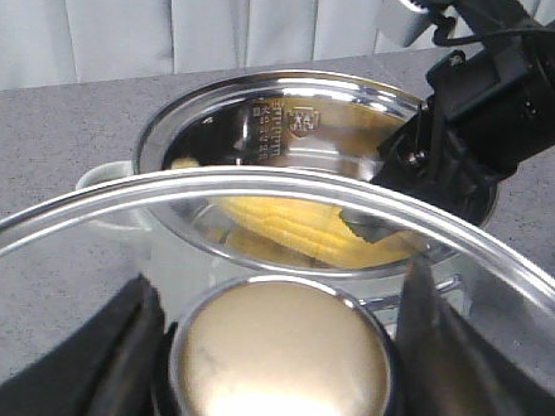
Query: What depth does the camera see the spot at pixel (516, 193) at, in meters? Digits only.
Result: 0.609
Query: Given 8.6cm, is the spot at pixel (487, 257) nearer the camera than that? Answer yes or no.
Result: no
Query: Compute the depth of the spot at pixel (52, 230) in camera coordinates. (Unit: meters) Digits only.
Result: 0.182
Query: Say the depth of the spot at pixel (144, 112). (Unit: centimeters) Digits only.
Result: 69.5
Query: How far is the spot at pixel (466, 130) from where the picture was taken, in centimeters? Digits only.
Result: 32.3
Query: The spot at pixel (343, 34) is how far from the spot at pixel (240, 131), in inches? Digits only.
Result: 15.9
